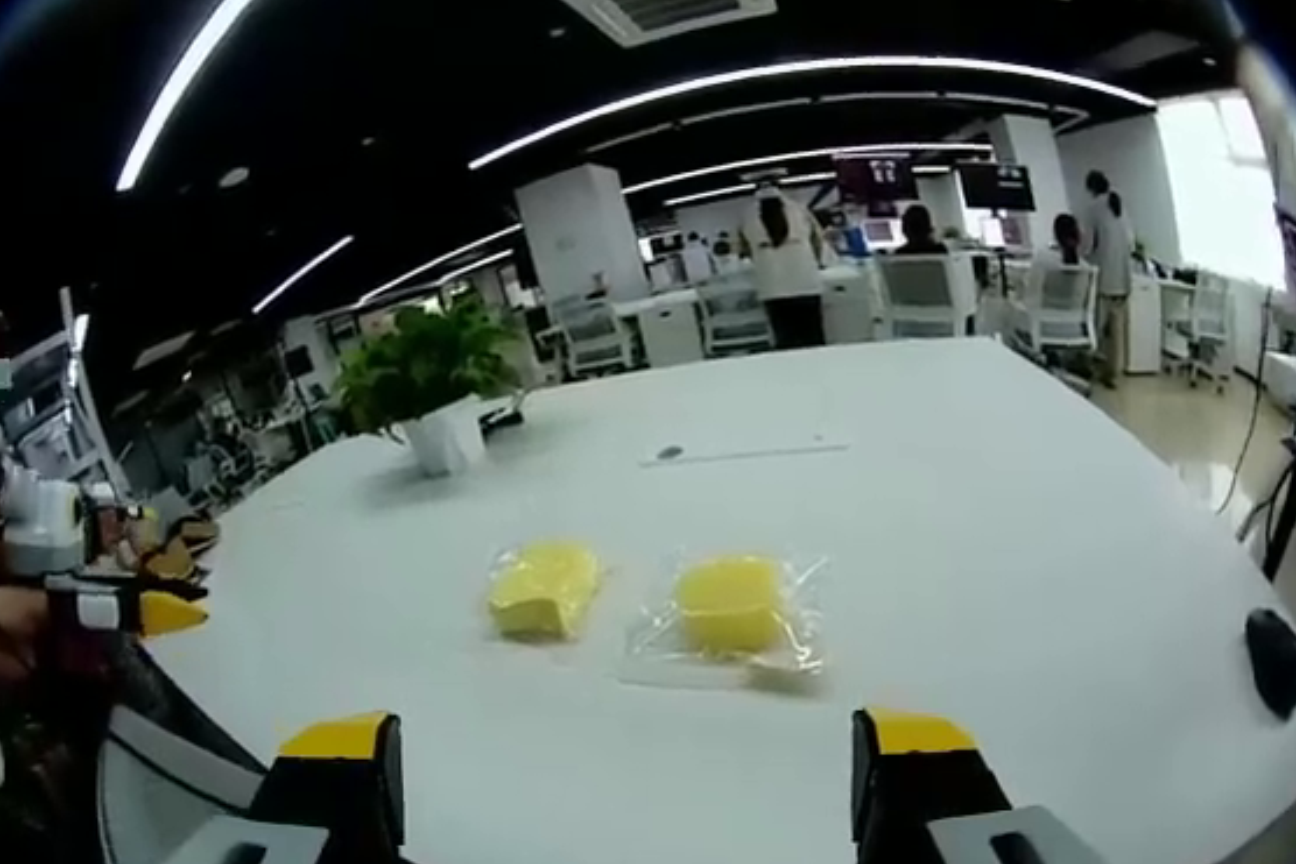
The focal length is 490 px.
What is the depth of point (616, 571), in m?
0.481
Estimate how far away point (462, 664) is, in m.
0.405
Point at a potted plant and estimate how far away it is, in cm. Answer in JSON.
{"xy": [416, 378], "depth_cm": 77.2}
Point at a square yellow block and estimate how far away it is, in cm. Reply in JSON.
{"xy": [726, 595], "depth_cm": 34.6}
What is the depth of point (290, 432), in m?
5.043
